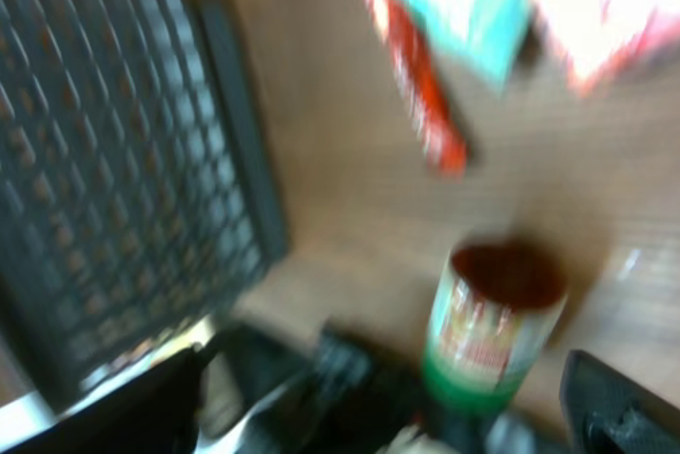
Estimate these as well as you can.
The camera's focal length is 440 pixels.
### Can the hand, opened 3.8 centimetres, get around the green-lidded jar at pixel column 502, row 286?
No.

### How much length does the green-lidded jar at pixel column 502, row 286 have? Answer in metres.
0.105 metres.

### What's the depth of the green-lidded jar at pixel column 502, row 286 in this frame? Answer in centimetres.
23.0 centimetres.

